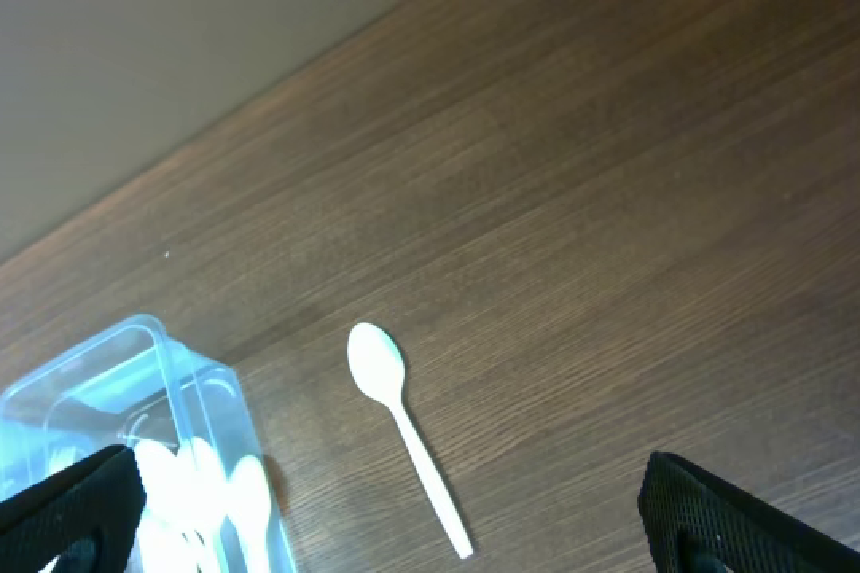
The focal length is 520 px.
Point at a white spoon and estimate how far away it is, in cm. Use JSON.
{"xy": [247, 483], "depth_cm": 35.7}
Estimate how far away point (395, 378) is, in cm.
36.2
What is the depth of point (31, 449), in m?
0.347
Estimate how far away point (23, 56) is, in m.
0.383
